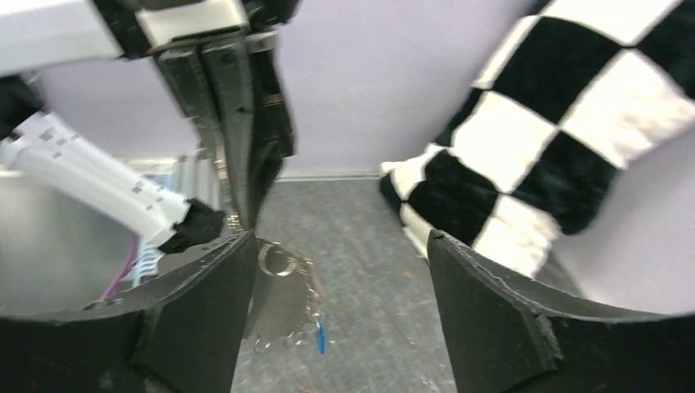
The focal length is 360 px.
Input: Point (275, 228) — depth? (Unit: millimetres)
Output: 685
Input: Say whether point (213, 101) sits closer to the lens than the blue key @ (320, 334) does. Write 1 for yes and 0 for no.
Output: 1
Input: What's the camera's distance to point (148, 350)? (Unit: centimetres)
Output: 6.8
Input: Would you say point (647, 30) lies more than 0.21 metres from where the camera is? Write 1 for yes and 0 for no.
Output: 1
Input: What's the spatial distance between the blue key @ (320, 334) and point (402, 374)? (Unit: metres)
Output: 0.138
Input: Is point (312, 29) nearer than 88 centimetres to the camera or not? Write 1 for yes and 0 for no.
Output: 1
